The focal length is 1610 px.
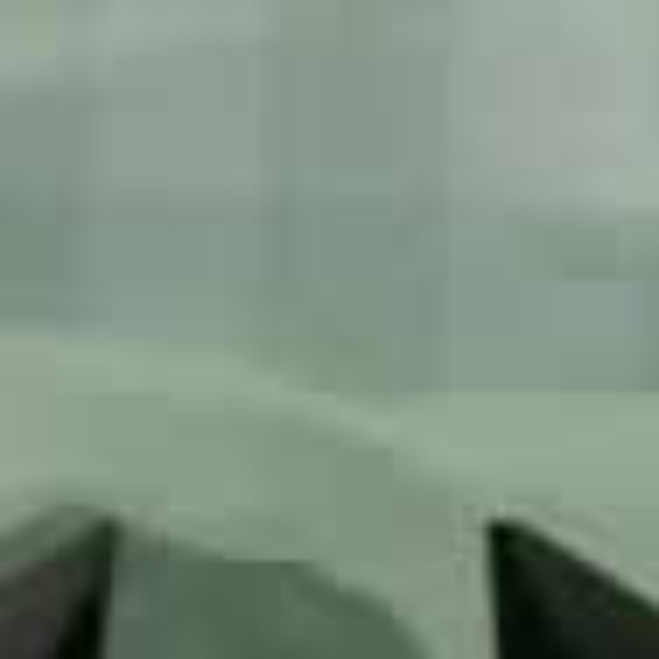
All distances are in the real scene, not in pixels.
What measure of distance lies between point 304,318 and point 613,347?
64 millimetres

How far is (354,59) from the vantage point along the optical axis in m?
0.338

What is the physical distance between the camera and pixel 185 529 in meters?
0.342

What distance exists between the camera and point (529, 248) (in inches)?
12.77

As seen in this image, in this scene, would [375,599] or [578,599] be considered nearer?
[578,599]

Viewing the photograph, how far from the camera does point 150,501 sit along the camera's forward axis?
13.56 inches

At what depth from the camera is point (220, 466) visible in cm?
34.0

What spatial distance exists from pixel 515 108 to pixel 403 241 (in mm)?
36

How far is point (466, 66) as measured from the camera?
33.1 cm

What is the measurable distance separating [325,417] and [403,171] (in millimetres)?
53

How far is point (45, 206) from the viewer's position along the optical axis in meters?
0.354

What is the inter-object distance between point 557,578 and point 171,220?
186 mm

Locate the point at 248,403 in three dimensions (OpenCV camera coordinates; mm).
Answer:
(-17, 15, 338)

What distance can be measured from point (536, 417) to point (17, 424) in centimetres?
11.4

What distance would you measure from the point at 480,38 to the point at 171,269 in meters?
0.082

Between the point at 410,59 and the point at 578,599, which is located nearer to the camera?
the point at 578,599

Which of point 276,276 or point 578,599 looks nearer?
point 578,599

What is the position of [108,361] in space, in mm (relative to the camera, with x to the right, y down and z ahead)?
(-48, 7, 348)

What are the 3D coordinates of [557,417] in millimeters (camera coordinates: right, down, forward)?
(45, 17, 321)

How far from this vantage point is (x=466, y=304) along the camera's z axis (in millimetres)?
326

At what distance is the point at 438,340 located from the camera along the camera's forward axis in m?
0.327
